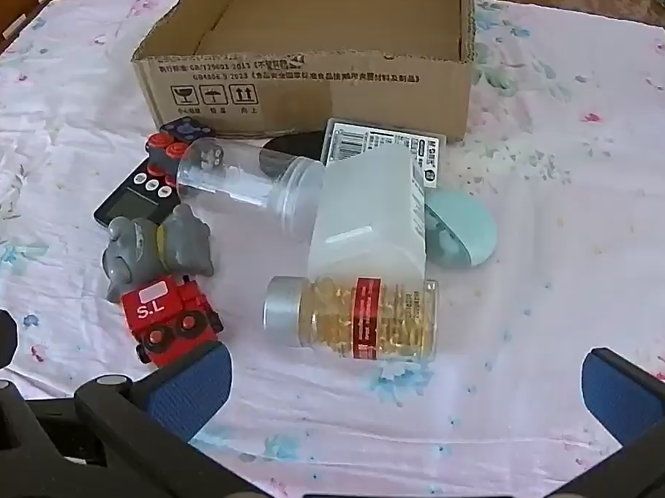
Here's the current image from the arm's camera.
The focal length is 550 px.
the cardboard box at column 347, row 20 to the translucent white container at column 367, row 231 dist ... 0.29 m.
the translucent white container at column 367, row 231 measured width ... 0.06 m.
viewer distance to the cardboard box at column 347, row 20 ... 0.50 m.
